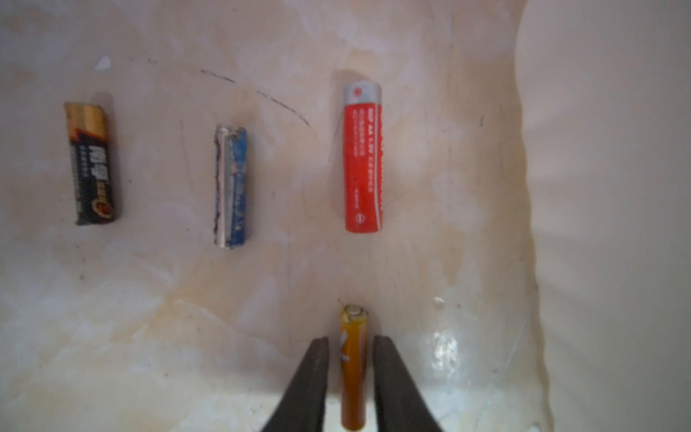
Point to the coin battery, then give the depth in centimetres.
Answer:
no coin battery in view
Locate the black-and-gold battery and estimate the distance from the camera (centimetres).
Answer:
(x=91, y=165), 9.1 centimetres
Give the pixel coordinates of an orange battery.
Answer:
(x=353, y=367)
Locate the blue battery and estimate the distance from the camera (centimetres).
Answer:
(x=231, y=187), 8.8 centimetres
